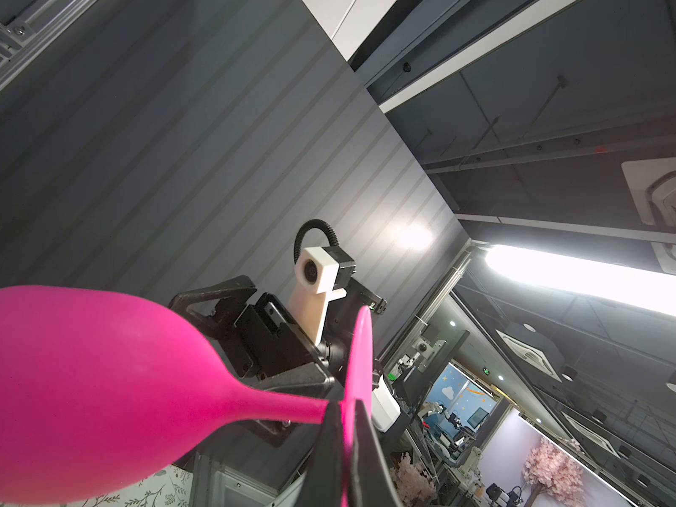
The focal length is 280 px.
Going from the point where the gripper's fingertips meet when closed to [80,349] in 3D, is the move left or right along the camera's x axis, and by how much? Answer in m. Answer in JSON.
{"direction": "left", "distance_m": 0.086}

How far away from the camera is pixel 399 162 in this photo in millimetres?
782

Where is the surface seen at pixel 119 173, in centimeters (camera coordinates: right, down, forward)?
(-44.2, -15.2, 58.3)

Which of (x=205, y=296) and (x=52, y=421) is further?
(x=205, y=296)

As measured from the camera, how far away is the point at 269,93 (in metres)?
0.653

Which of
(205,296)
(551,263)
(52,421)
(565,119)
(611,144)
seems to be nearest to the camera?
(52,421)

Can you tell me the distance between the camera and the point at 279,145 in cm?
67.7

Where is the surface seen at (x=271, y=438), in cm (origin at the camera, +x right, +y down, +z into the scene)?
(-5.1, 13.3, 21.9)

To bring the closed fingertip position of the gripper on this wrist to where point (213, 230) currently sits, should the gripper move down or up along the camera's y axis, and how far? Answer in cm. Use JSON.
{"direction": "up", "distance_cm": 9.9}

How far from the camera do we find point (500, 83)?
248.8 cm

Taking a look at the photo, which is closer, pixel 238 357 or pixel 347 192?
pixel 238 357

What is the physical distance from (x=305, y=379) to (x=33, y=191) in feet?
2.191

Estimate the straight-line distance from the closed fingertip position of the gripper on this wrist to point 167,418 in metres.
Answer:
0.062

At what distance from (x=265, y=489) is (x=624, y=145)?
2.956m

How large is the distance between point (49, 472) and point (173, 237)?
2.028 feet

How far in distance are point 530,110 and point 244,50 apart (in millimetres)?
2711

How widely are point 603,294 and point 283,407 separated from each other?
2.287 ft

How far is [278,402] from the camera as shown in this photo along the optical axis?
110 mm

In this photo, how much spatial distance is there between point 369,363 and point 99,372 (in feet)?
0.328

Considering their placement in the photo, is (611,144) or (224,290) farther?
(611,144)

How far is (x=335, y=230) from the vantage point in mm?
754

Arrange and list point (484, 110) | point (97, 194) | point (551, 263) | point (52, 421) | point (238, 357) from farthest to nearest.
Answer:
point (484, 110)
point (551, 263)
point (97, 194)
point (238, 357)
point (52, 421)

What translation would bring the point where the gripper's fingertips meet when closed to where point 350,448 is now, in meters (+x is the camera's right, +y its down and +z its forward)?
(0.002, -0.005, -0.022)

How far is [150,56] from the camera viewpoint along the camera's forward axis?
572 mm

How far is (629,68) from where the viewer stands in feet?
5.861

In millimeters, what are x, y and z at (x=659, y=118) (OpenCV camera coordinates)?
(2121, -833, 1832)

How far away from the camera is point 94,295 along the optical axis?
0.114 m
